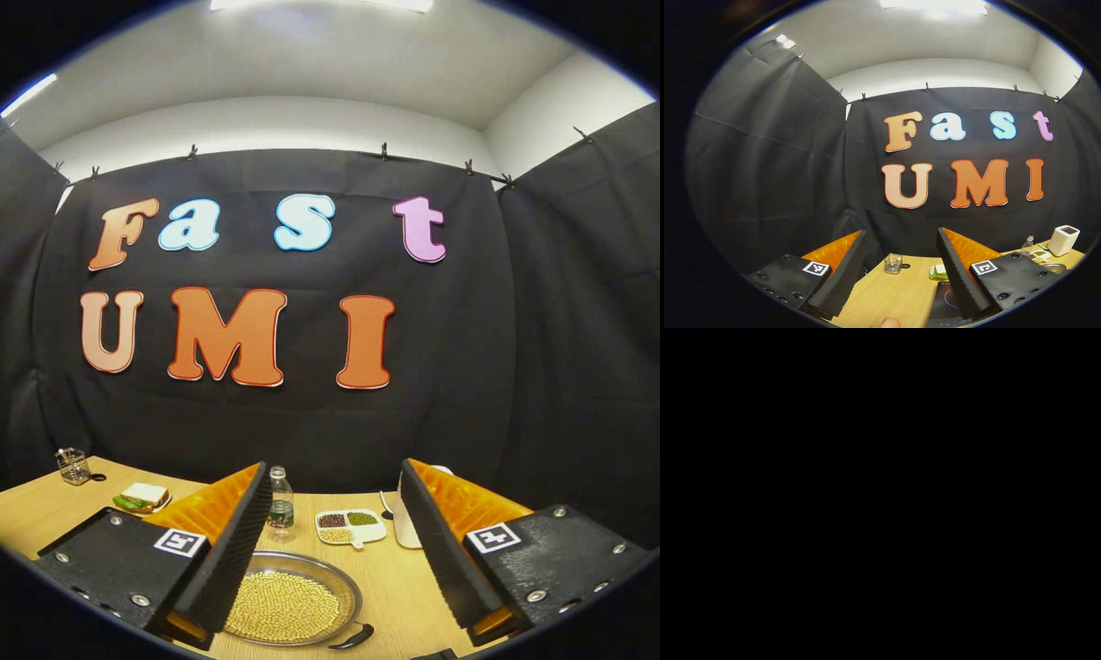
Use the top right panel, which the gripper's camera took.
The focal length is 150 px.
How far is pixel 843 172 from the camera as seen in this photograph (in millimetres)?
1050

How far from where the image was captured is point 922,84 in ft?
4.11

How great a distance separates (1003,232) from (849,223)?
3.354 feet

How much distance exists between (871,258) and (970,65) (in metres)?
2.52

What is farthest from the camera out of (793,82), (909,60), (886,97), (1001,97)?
(909,60)

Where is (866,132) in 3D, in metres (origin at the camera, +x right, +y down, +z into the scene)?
(-0.123, -0.269, 1.087)

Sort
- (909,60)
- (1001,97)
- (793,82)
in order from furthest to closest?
(909,60)
(1001,97)
(793,82)

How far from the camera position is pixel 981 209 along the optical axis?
0.64 meters

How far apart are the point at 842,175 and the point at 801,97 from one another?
2.180 ft

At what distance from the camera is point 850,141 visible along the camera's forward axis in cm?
110.0

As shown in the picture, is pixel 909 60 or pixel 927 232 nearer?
pixel 927 232

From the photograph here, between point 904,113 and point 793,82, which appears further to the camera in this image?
point 904,113

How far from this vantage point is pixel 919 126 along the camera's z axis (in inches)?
36.45

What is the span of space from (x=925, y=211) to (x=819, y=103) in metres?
1.04

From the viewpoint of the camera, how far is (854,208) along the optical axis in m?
0.97

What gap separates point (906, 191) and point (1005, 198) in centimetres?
61.0

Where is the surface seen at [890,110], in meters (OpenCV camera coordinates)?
(0.050, -0.479, 1.070)

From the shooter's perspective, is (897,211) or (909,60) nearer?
(897,211)

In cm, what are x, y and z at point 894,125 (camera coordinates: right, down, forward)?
(8.2, -31.7, 100.8)

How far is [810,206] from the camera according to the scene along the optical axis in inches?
27.09

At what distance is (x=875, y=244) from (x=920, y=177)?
61.5 cm

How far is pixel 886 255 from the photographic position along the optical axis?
844 millimetres

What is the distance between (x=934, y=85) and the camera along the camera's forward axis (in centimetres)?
114.9
